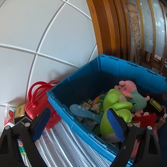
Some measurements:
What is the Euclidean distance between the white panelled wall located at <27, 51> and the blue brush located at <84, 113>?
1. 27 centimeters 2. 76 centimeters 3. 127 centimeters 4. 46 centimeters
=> 4
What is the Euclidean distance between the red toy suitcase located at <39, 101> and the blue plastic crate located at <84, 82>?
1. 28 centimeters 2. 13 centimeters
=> 1
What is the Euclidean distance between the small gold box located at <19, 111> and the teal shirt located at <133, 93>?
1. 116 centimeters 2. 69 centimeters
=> 2
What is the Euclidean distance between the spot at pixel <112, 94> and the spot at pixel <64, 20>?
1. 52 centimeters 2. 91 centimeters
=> 1
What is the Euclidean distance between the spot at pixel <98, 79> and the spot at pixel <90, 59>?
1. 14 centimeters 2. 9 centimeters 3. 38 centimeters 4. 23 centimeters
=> 4
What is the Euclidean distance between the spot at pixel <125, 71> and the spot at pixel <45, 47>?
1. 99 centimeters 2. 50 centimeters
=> 2
